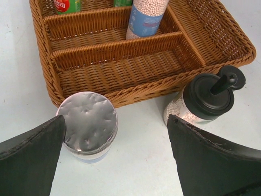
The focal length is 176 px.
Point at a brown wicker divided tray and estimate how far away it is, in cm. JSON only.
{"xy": [148, 88], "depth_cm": 27.9}
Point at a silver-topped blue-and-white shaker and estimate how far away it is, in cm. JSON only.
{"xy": [87, 126], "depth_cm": 15.5}
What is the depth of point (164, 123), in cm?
32.4
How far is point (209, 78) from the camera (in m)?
0.243
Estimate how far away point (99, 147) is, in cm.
14.9
